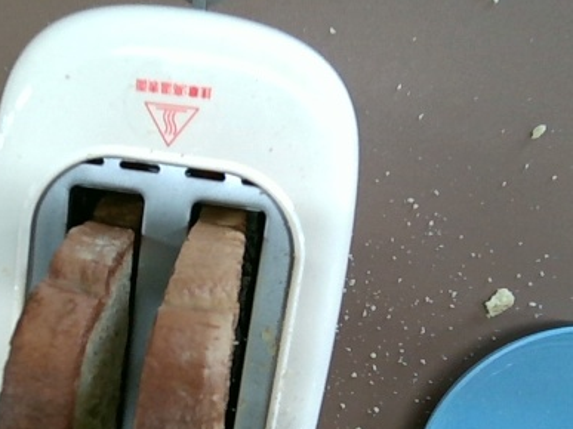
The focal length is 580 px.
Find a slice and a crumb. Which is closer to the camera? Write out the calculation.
Slice: pixel (187, 366), depth: about 12.9 cm
Crumb: pixel (504, 299), depth: about 35.4 cm
Comparison: 12.9 < 35.4
Closer to the camera: slice
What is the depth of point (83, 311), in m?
0.140
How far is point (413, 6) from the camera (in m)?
0.323
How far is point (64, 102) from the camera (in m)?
0.181
